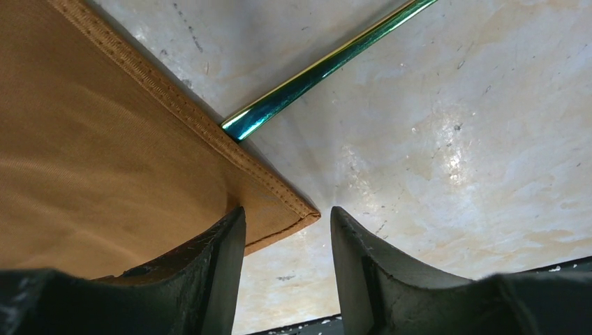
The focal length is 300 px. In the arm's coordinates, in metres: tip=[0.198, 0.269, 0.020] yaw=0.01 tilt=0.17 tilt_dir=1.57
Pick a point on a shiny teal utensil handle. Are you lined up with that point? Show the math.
Shiny teal utensil handle: pixel (255, 114)
Where the gripper would land: (288, 204)
Gap right in the image ≈ -0.012 m
Gap up in the image ≈ 0.053 m
Image right, in the arm's axes = (cos(yaw), sin(yaw)) = (cos(0.01), sin(0.01)) = (1.000, 0.010)
Image up, in the arm's axes = (-sin(yaw), cos(yaw)) = (-0.010, 1.000)
Move = gap right × image right + gap up × image up = -0.012 × (1.000, 0.010) + 0.053 × (-0.010, 1.000) = (-0.013, 0.053) m
Target = tip + move = (0.198, 0.269) + (-0.013, 0.053) = (0.185, 0.322) m
Distance to move = √((-0.013)² + 0.053²) = 0.055 m
Lined up (within 0.02 m)? 0.055 ≥ 0.02, so no
